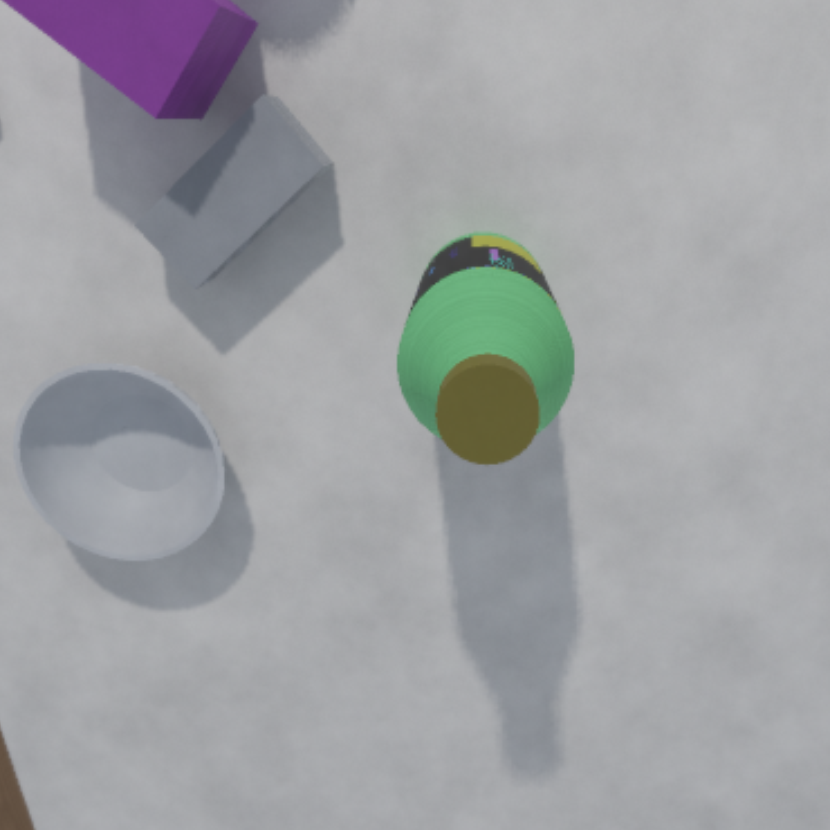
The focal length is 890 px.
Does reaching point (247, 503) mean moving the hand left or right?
Point (247, 503)? left.
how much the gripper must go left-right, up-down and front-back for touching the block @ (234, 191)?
0.106m left, 0.044m up and 0.333m forward in the hand's frame.
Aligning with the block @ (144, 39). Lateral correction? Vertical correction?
0.125m left and 0.098m up should do it.
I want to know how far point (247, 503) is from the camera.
Close to 0.476m.
